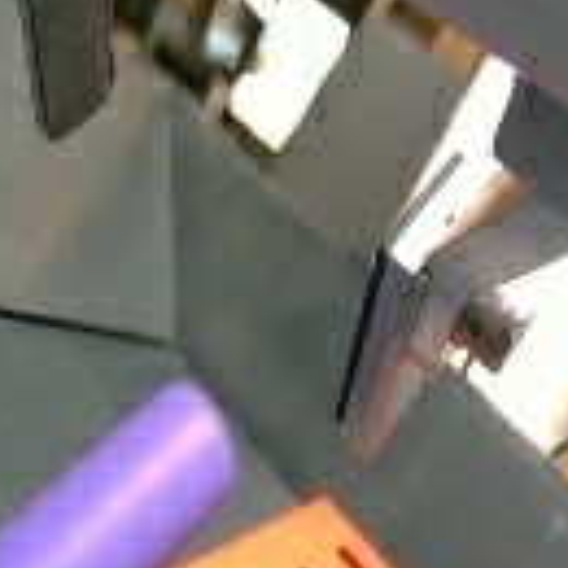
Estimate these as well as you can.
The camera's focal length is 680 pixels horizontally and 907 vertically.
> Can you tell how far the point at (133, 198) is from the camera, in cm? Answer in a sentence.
From the viewpoint of this photo, the point at (133, 198) is 60.9 centimetres away.
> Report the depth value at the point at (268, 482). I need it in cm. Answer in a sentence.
In this image, the depth of the point at (268, 482) is roughly 56.4 centimetres.
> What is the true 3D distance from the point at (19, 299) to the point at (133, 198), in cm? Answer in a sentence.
The point at (19, 299) and the point at (133, 198) sit about 17.5 centimetres from each other.
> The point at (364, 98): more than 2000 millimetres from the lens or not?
nope
